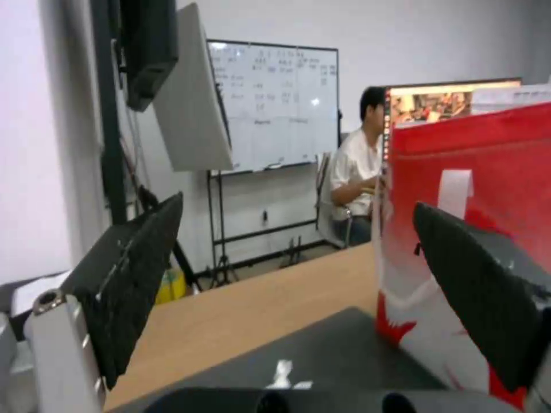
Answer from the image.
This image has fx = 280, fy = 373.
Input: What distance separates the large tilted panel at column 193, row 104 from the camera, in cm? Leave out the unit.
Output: 154.5
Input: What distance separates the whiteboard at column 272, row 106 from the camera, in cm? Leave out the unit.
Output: 292.9
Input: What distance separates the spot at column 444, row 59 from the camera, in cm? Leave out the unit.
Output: 390.3
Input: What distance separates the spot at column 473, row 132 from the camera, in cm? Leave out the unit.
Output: 26.4
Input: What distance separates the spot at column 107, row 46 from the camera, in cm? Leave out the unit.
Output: 67.0
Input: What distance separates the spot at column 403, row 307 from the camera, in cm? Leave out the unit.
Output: 34.0
